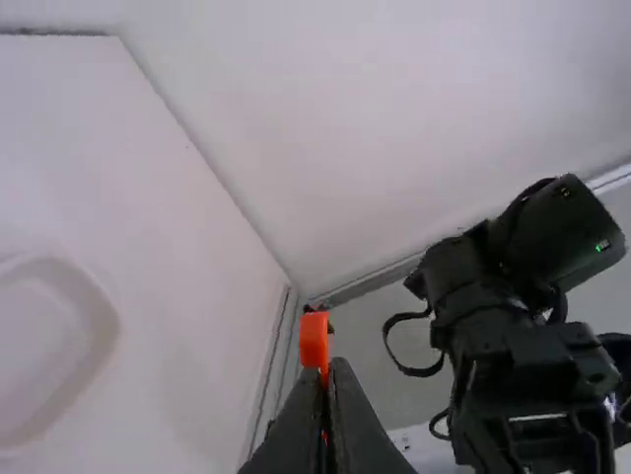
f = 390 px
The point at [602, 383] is 0.45 meters above the work surface.
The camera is 0.41 meters above the work surface.
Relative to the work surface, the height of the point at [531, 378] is 0.42 meters.
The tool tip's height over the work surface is 0.37 meters.
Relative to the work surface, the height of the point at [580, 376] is 0.44 meters.
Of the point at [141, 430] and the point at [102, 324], the point at [102, 324] is higher.
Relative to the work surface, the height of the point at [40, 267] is 0.02 meters.
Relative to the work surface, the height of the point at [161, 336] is 0.00 meters.
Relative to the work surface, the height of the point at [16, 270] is 0.02 meters.
